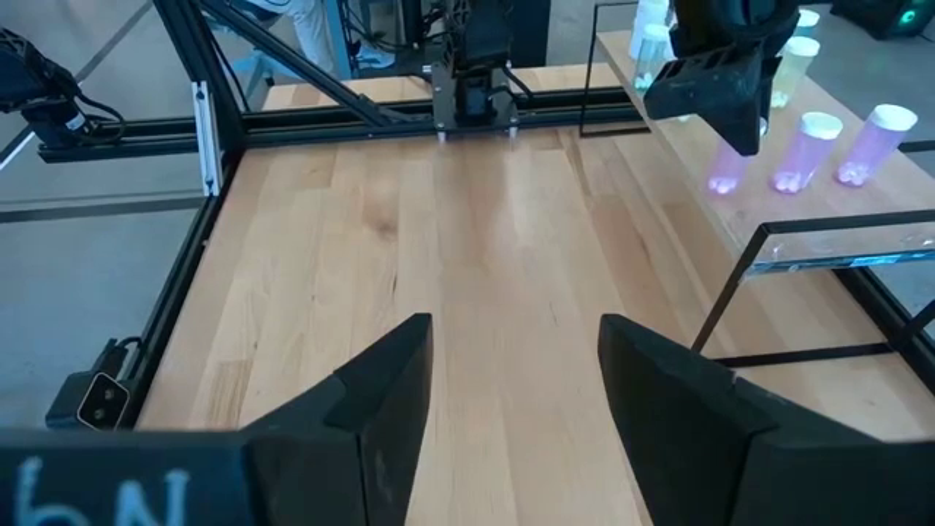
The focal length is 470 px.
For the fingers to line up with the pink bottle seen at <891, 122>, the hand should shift 307 mm right.
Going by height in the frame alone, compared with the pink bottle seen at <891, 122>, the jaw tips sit lower.
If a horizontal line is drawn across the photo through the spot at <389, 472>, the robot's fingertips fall above it.
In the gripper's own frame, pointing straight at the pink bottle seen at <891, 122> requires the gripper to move up.
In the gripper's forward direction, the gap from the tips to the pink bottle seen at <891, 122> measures 265 mm.
